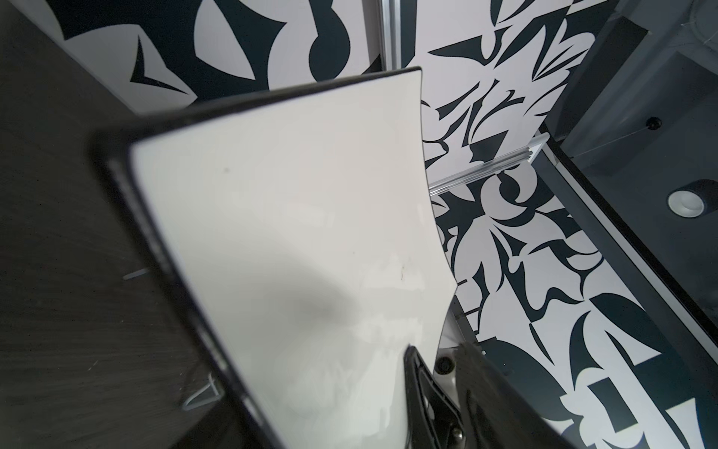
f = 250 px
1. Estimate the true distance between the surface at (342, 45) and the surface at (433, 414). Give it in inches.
about 19.0 inches
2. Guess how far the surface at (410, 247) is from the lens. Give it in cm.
about 18.9 centimetres
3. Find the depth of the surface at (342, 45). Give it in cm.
about 42.8 centimetres
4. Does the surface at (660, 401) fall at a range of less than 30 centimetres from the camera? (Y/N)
N
